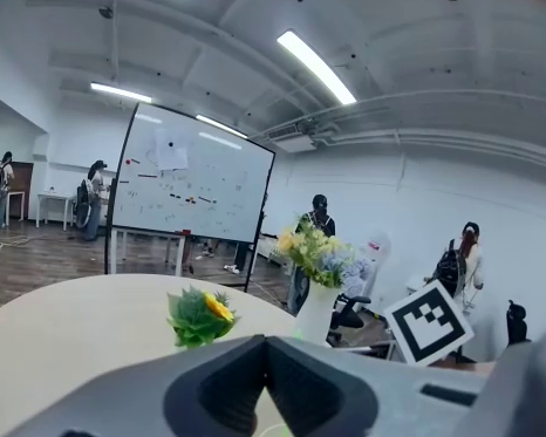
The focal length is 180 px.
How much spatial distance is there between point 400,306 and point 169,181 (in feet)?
4.51

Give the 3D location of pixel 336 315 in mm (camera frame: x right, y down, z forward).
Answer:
(537, 786, 1271)

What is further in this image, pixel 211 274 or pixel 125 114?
pixel 125 114

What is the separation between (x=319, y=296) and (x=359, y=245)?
2768mm

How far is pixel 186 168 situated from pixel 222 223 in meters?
0.51

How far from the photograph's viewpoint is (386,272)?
2.35 m

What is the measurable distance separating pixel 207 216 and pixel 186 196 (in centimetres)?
22.3

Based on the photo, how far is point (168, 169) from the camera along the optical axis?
113.9 cm

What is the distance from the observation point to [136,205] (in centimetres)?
103.6

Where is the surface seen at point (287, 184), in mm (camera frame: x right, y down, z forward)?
(356, -835, 4338)

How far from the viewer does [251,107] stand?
3642mm

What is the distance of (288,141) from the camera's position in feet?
12.48

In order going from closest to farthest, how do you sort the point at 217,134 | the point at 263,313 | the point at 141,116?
the point at 263,313 → the point at 141,116 → the point at 217,134

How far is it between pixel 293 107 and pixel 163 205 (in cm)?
337.3

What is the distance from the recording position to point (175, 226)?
47.44 inches

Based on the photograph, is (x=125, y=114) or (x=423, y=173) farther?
(x=125, y=114)

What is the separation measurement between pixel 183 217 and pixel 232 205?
40.8 cm

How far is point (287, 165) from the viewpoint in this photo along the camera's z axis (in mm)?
4505

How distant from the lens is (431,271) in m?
1.90

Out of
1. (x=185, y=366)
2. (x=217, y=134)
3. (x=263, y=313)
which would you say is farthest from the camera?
(x=217, y=134)

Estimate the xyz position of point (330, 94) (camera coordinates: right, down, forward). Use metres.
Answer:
(0.989, -2.167, 2.754)

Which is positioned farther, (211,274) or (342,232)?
(342,232)

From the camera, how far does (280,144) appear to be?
13.385ft
